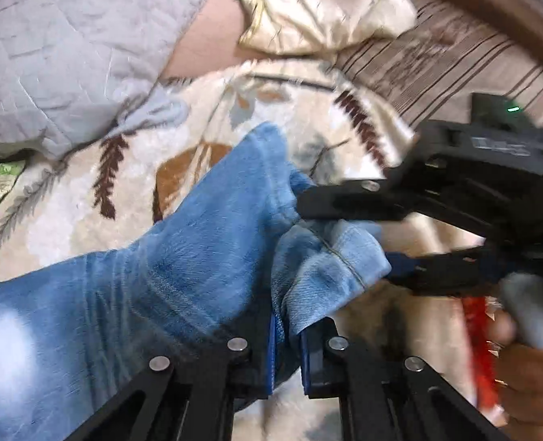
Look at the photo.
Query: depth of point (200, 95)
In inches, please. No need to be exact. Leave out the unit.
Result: 13
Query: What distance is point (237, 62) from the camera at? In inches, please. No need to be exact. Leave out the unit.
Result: 16
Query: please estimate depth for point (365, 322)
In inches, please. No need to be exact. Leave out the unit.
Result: 7
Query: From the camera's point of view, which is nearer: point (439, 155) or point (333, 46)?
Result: point (439, 155)
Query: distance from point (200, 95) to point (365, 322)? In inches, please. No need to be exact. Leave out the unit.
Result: 14
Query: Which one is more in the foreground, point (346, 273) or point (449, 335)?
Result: point (346, 273)
